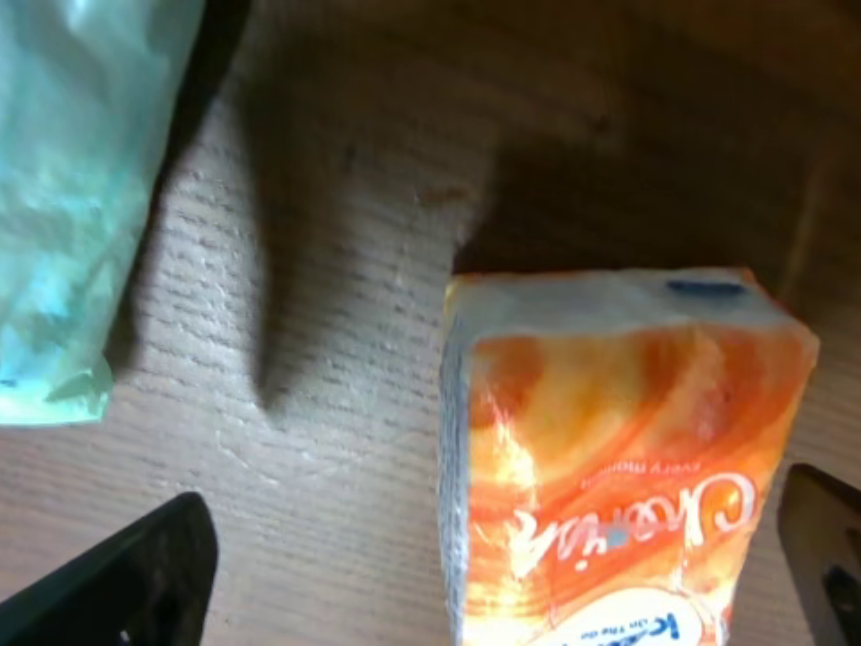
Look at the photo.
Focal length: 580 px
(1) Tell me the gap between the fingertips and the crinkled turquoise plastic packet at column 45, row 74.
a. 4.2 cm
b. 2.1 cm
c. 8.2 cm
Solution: c. 8.2 cm
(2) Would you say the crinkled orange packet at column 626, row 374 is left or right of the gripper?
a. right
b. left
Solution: a. right
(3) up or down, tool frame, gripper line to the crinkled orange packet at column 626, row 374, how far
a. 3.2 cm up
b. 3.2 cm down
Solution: a. 3.2 cm up
